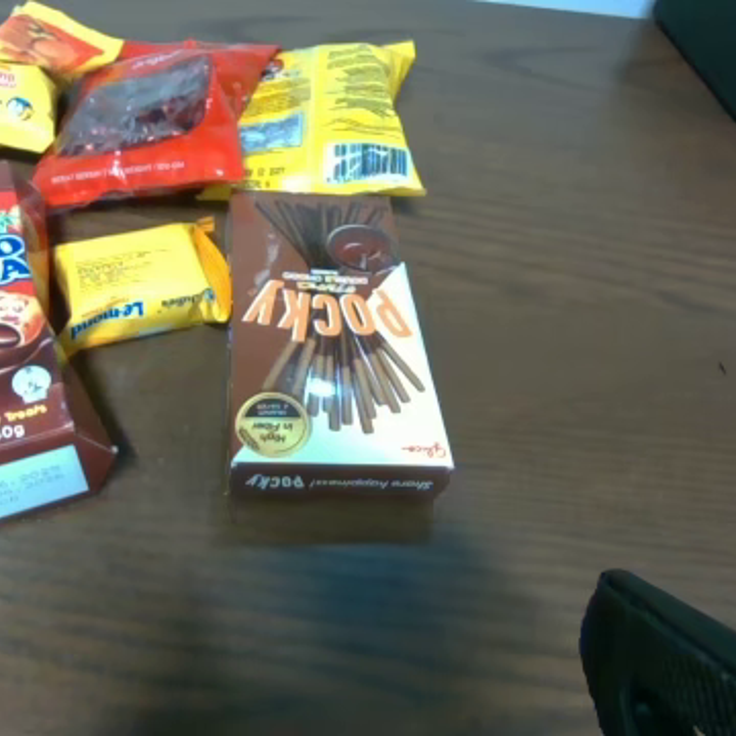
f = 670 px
Pretend the robot grabs the red snack packet near <150, 129> and brings it to the yellow-orange packet near <39, 43>. Does the gripper carry it left or right in the frame? left
As seen in the frame, should the yellow packet near <144, 277> be carried up or down to reach the red snack packet near <150, 129>? up
Starting from the yellow packet near <144, 277>, which way in the image do you go to reach the yellow-orange packet near <39, 43>: up or down? up
